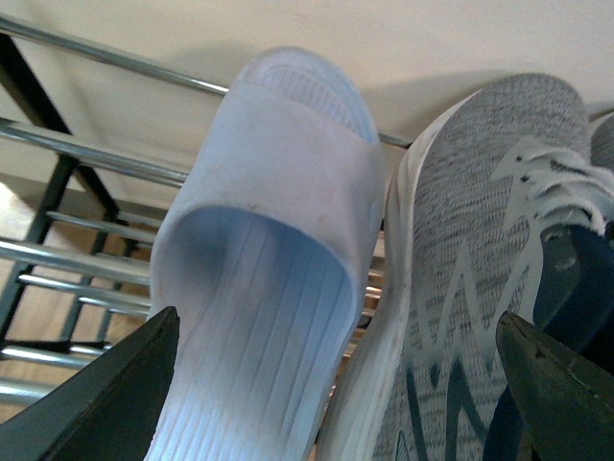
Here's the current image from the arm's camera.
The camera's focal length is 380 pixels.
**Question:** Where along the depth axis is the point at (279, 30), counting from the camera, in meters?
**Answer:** 0.214 m

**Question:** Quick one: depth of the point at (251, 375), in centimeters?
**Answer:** 14.4 cm

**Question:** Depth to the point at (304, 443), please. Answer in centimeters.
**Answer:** 14.3 cm

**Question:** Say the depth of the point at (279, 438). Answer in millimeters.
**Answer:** 141 mm

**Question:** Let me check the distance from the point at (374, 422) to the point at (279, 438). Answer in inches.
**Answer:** 1.4 in

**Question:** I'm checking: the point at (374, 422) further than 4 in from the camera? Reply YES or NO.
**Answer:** YES

